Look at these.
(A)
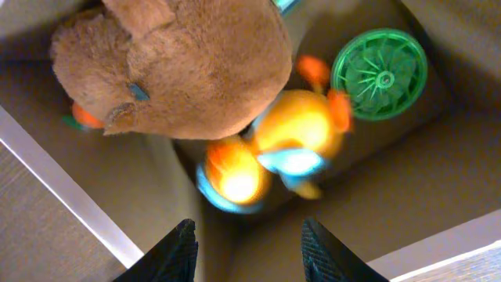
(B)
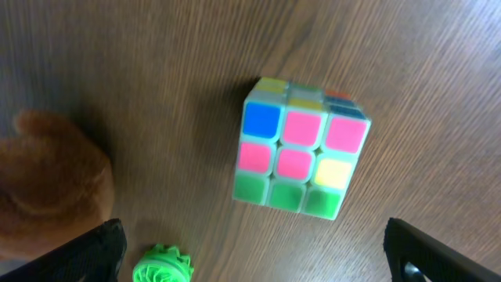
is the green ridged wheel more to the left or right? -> left
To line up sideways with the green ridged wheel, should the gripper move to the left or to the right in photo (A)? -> right
